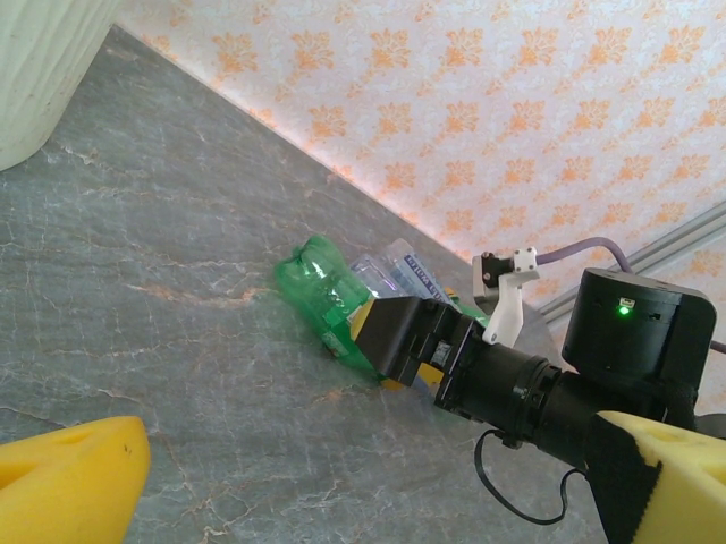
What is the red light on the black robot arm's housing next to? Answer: The light on the black housing is green, not red, and it sits beside a small port.
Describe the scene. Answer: A black robot arm with a gripper reaches over a grey, marble-patterned surface towards some crumpled plastic bottles. Behind it is a pale wall with an orange floral pattern, and part of a whitish ribbed container shows at the top left. Yellow gripper fingers poke in at the lower corners.
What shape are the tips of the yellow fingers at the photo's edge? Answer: They are rounded and taper towards the end.
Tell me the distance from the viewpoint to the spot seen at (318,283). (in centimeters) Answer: 37.3
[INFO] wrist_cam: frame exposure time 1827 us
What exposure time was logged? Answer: 1827 us
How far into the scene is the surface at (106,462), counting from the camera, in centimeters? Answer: 8.3
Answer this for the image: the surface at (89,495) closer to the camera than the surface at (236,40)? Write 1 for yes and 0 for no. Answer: 1
